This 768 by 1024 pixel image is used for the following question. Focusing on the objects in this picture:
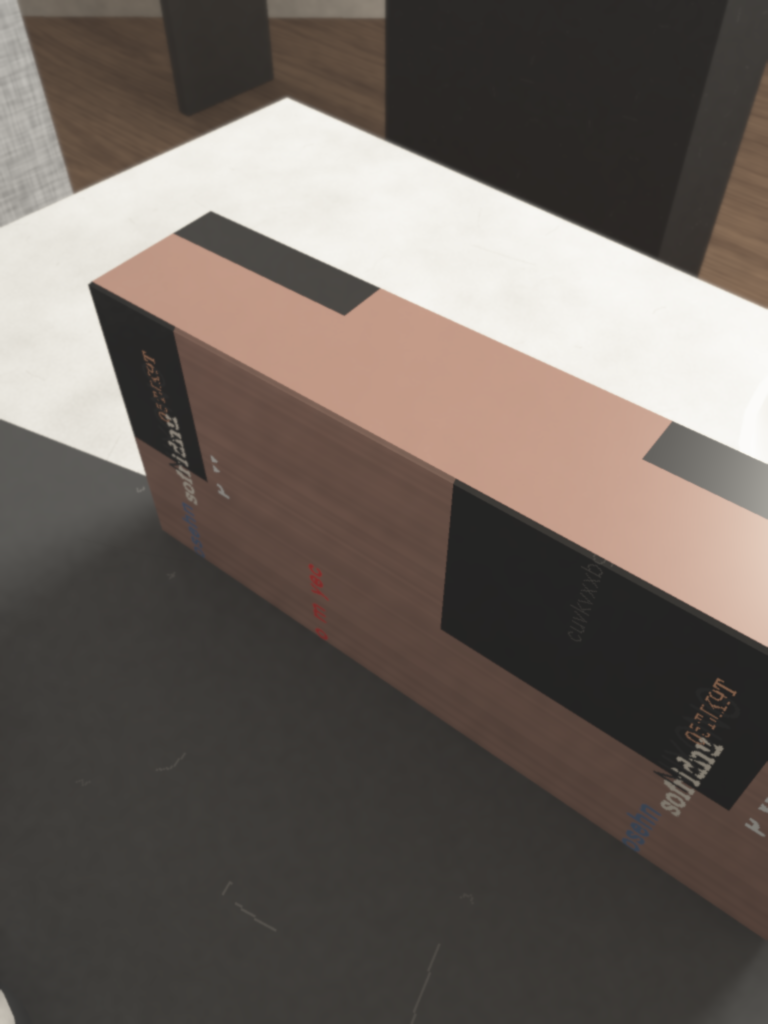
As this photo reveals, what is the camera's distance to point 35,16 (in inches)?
99.93

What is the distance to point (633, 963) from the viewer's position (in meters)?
0.183

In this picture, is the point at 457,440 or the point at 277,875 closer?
the point at 457,440

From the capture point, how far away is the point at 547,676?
6.86 inches

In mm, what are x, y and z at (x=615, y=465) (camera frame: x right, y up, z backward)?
(42, 8, -156)

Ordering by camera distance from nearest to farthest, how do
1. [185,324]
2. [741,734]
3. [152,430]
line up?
1. [741,734]
2. [185,324]
3. [152,430]

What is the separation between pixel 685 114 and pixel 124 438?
3.565ft

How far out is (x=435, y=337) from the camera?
18.0 cm

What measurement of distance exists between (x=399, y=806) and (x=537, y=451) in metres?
0.096

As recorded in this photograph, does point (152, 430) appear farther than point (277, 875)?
Yes

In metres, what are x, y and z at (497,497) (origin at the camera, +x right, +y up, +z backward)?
(0.020, 0.003, -0.151)

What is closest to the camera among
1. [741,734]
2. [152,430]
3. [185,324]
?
[741,734]

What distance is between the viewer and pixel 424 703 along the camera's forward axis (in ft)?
0.718

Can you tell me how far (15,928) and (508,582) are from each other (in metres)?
0.130

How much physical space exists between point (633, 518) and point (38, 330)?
0.253 meters

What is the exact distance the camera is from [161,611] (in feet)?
0.789

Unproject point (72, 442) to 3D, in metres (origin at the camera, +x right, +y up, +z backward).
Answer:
(-0.102, 0.023, -0.284)

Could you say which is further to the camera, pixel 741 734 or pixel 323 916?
pixel 323 916

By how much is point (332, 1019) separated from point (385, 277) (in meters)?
0.258

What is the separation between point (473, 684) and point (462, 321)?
17.0 cm

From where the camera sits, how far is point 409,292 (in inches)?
13.29

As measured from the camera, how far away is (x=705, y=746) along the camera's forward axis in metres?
0.156

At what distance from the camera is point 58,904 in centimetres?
19.0
